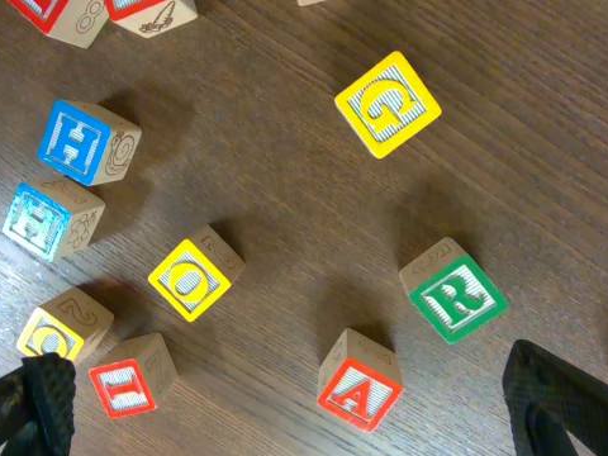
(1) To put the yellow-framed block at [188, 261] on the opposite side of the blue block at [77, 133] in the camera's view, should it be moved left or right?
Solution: Left
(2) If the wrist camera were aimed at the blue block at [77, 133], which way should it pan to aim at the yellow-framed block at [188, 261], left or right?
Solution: Right
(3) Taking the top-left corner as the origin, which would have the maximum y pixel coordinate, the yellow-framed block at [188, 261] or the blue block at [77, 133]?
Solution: The yellow-framed block
